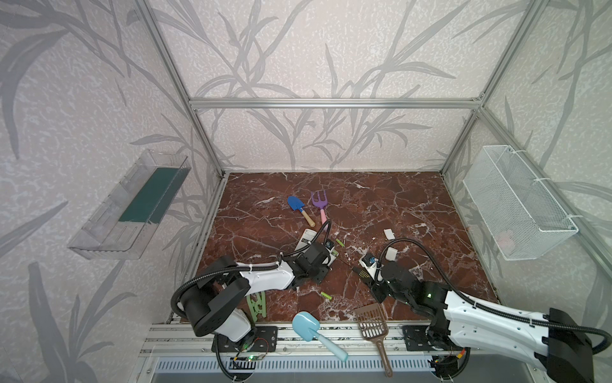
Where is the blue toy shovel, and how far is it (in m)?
(295, 203), 1.126 m
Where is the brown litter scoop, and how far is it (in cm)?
(372, 319), 79.7 cm
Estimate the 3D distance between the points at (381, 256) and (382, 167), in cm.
68.4
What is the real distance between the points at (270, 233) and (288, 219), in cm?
10.1
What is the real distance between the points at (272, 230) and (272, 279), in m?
0.48
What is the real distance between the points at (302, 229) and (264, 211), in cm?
20.7
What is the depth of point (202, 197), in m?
1.14
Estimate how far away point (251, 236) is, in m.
1.01
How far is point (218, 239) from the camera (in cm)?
99.6
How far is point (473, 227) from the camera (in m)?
1.07
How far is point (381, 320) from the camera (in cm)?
79.0
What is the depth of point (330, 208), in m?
1.10
